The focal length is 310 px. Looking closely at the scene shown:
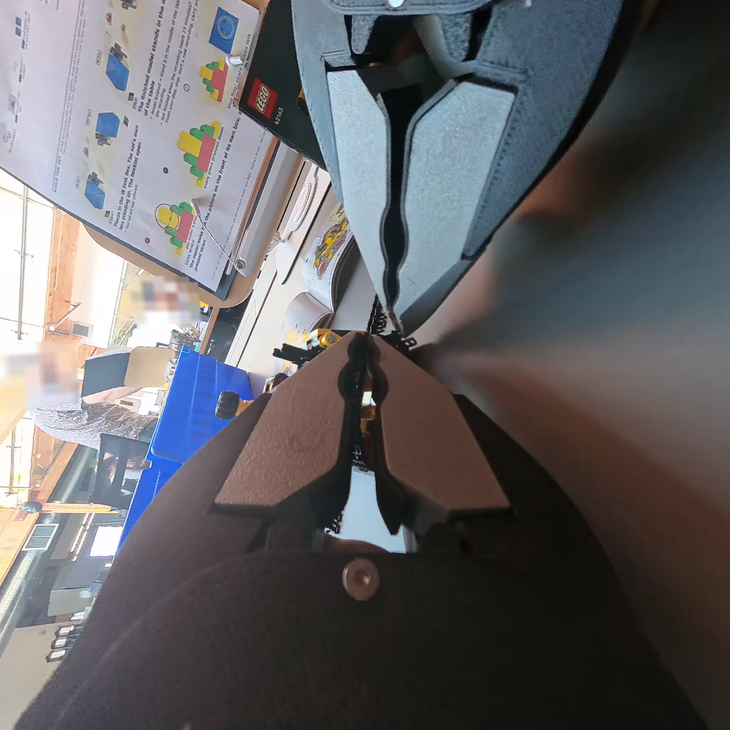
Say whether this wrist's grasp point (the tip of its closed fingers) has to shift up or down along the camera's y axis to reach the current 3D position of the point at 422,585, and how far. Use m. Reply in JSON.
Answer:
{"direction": "down", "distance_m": 0.050}

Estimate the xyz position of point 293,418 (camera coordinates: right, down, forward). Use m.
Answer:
(-0.020, 0.015, 0.086)

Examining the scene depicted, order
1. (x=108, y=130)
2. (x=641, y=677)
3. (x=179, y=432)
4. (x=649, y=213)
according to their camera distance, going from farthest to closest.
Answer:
(x=108, y=130) → (x=179, y=432) → (x=649, y=213) → (x=641, y=677)

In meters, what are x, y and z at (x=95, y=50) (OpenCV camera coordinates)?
(-0.291, -0.339, 0.331)

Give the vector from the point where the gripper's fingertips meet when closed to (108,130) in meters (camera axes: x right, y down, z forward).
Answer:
(-0.296, -0.255, 0.201)

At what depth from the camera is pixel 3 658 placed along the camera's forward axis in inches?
169.20

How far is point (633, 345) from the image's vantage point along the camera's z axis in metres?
0.087

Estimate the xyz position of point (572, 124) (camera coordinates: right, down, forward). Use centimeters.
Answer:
(4.4, -5.0, 6.4)

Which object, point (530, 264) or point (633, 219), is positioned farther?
point (530, 264)

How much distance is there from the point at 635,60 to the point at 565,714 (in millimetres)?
182

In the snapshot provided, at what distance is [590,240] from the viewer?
0.105m

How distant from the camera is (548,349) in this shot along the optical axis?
107 millimetres

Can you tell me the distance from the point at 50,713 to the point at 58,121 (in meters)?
0.563

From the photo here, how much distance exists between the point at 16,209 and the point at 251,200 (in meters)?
7.295

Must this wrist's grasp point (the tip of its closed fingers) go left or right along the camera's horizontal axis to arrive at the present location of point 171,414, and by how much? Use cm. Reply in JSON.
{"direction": "left", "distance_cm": 19.2}

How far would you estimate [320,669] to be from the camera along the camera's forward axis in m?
0.041

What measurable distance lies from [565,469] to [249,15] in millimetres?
472

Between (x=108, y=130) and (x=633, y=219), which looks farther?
(x=108, y=130)

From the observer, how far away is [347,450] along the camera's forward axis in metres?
0.077

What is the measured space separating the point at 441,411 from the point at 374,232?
0.242ft

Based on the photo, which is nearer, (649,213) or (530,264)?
(649,213)

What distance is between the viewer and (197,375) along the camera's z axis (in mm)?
410

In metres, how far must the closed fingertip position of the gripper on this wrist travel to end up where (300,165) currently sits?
0.299

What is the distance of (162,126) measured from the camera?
346 mm

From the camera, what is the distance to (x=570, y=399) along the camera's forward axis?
0.319ft

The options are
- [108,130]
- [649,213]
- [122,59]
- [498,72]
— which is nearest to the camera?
[498,72]
